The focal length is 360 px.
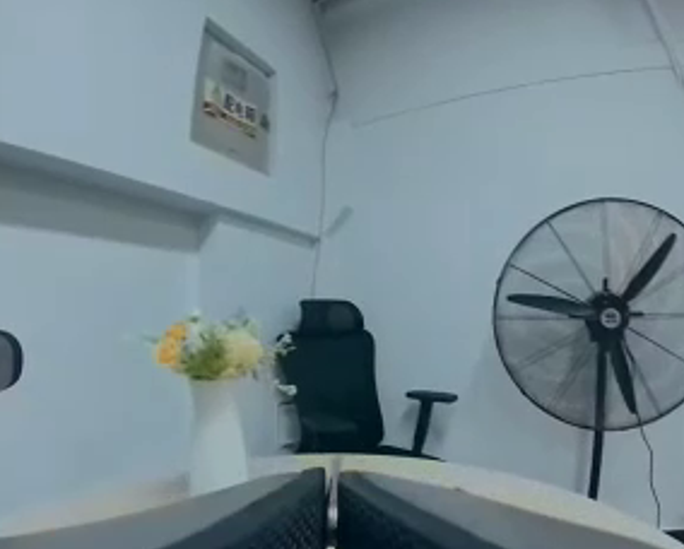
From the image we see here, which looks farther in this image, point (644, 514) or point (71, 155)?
point (644, 514)

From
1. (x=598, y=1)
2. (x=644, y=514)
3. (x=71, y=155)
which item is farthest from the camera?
(x=598, y=1)

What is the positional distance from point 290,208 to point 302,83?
774 mm

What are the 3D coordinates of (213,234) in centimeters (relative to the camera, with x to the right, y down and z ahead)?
(-50.7, -15.9, 138.3)

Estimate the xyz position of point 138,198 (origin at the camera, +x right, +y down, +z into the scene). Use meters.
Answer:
(-0.714, -0.271, 1.167)

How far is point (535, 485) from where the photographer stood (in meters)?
0.618

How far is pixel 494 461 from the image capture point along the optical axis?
155.8 cm

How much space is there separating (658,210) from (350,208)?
4.743 ft

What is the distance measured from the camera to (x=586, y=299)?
46.09 inches

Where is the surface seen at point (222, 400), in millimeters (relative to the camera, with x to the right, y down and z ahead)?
(-179, 190, 512)

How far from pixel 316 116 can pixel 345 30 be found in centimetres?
70.3

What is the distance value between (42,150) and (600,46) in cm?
232.3

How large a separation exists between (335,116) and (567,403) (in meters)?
1.913

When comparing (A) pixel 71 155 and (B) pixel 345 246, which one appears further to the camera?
(B) pixel 345 246

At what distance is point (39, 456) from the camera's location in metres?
0.781

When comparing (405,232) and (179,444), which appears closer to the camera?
(179,444)

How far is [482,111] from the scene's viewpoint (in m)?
1.711

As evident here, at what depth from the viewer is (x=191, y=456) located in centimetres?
50.8

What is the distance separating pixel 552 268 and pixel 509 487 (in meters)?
0.865

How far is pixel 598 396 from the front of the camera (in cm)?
117.4

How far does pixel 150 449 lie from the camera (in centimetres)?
112.0

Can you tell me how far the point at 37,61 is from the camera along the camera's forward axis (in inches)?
28.06

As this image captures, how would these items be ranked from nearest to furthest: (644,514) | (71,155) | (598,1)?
1. (71,155)
2. (644,514)
3. (598,1)
